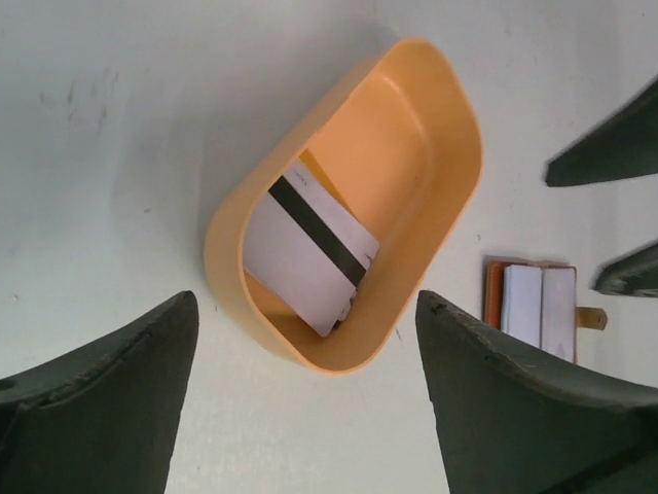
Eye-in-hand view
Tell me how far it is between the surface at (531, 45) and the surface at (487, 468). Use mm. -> About 433mm, straight-line.
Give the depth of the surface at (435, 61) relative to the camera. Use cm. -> 26.4cm.
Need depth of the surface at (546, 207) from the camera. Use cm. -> The camera is 42.9cm from the surface at (546, 207).
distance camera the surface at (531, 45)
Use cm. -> About 41.9cm from the camera.
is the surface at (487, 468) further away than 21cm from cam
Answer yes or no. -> no
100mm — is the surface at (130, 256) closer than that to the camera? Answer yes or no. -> no
